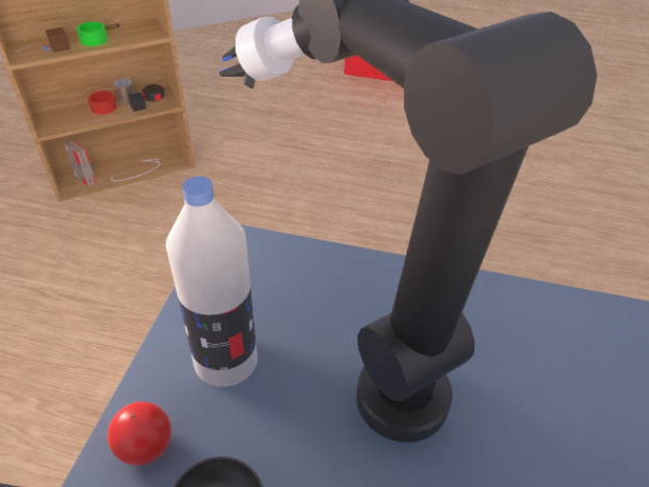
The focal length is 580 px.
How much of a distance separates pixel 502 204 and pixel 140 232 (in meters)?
1.98

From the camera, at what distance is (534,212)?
2410 millimetres

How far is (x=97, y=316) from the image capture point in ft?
6.45

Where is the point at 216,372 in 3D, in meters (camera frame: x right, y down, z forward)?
(-0.142, 0.170, 0.759)

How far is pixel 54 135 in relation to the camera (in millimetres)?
2189

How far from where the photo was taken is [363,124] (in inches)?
111.98

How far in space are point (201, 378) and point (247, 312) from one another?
14.2 cm

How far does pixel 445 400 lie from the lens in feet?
2.42

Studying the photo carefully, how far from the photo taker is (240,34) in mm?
796

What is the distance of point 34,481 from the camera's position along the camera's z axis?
5.123 ft

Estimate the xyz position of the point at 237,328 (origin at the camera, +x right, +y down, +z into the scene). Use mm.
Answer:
(-107, 104, 709)

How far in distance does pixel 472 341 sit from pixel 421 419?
0.13 metres

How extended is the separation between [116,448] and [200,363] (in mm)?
144

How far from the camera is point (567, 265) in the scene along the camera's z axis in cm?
219.8

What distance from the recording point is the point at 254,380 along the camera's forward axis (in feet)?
2.60

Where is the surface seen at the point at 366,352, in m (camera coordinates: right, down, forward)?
(0.050, 0.130, 0.688)
